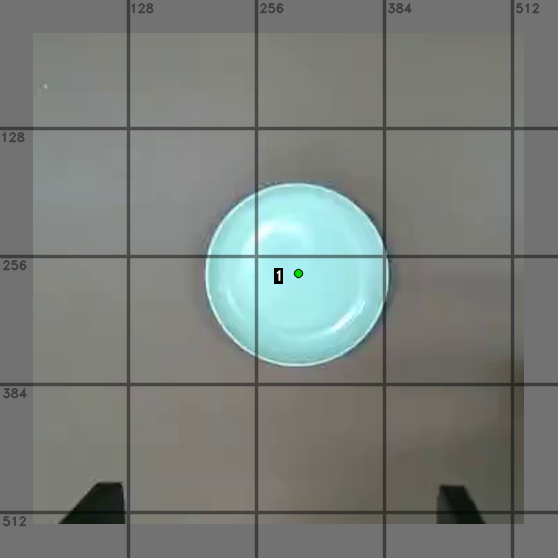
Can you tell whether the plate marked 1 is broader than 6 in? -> Yes
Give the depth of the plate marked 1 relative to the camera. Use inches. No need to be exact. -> 23 in
